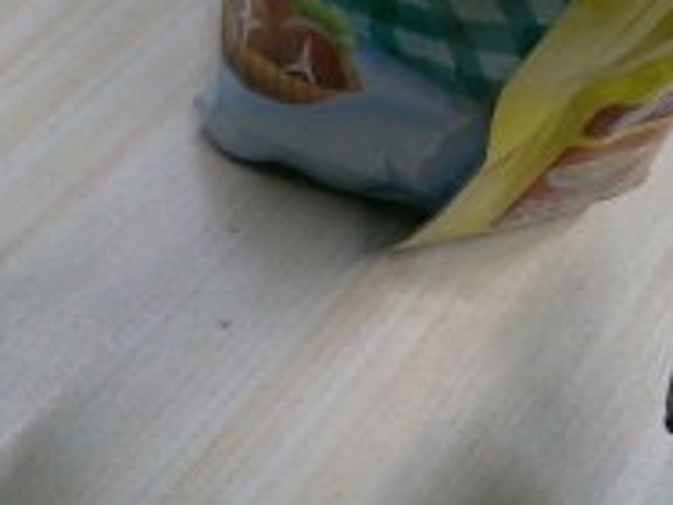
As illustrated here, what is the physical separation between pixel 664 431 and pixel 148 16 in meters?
0.117

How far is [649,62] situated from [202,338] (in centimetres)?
7.3

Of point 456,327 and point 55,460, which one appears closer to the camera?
point 55,460

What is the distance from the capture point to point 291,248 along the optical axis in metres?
0.131

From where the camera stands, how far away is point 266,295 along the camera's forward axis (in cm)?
12.6

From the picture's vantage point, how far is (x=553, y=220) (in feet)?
0.464

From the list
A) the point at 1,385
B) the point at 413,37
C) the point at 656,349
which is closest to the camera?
the point at 413,37

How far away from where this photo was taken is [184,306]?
0.403ft

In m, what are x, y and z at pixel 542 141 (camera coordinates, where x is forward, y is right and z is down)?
(0.096, 0.024, -0.013)

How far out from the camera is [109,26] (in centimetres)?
14.8

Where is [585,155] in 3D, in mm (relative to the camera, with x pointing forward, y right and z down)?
(99, 30, -12)

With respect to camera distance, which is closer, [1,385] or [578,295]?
[1,385]

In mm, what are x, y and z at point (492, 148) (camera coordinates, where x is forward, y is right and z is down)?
(86, 16, -11)

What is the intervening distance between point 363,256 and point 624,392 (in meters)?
0.045

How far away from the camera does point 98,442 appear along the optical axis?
0.111m

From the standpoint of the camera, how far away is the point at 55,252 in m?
0.123

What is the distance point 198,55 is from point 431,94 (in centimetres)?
6.9

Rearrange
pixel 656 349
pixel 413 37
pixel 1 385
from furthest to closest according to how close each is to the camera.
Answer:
pixel 656 349 > pixel 1 385 > pixel 413 37

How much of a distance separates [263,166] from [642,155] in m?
0.061

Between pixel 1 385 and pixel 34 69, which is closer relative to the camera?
pixel 1 385

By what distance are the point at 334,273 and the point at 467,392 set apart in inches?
1.09

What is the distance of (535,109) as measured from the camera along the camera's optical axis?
0.085 m

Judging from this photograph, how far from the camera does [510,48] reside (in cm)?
8.4
